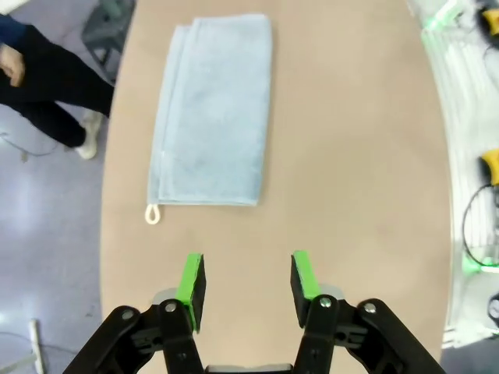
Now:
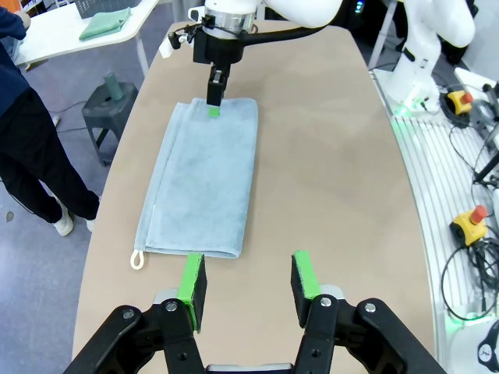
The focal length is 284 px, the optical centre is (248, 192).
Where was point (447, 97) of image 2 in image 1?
[482, 14]
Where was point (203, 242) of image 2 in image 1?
[218, 192]
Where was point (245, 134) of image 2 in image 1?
[257, 58]
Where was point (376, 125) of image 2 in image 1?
[407, 45]
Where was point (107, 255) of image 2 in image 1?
[121, 212]
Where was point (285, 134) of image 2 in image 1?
[303, 56]
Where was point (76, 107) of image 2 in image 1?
[76, 32]
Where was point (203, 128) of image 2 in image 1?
[207, 54]
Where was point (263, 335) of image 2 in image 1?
[284, 284]
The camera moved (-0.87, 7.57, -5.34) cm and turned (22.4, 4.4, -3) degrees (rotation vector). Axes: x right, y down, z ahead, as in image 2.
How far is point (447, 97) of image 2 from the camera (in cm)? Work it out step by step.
Match in image 1: (482, 14)
Lens distortion: too large to triangulate
Depth ≈ 82.9 cm
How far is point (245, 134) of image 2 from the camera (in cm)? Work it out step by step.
Match in image 1: (257, 58)
Lens distortion: too large to triangulate
Depth ≈ 56.1 cm
